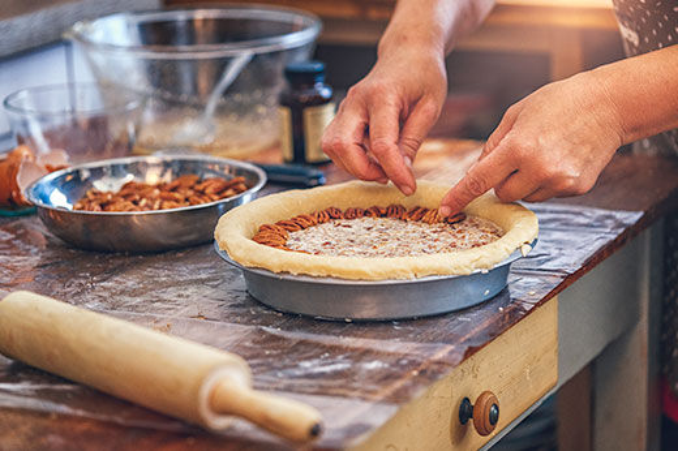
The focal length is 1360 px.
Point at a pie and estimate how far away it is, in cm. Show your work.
Location: (372, 233)
Edges: (215, 233), (536, 233)
Span in the image = 536 − 215 = 321 px
True span ≈ 25.6 cm
Distance from the camera = focal length × true span ÷ span in the image = 1360 × 25.6 ÷ 321 = 108.5 cm
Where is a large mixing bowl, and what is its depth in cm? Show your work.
Location: (200, 71)
Edges: (88, 60), (307, 58)
Span in the image = √((307 − 88)² + (60 − 58)²) = 219 px
True span ≈ 24.8 cm
Distance from the camera = focal length × true span ÷ span in the image = 1360 × 24.8 ÷ 219 = 154.0 cm
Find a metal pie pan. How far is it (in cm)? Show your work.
Location: (373, 292)
Edges: (250, 292), (503, 287)
Span in the image = √((503 − 250)² + (292 − 287)²) = 253 px
True span ≈ 18.7 cm
Distance from the camera = focal length × true span ÷ span in the image = 1360 × 18.7 ÷ 253 = 100.5 cm
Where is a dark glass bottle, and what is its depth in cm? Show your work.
Location: (305, 112)
Edges: (301, 163), (308, 61)
Span in the image = √((308 − 301)² + (163 − 61)²) = 102 px
True span ≈ 10.8 cm
Distance from the camera = focal length × true span ÷ span in the image = 1360 × 10.8 ÷ 102 = 144.0 cm
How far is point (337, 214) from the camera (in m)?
1.14
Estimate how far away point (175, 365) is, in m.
0.87
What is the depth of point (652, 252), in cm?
128.1
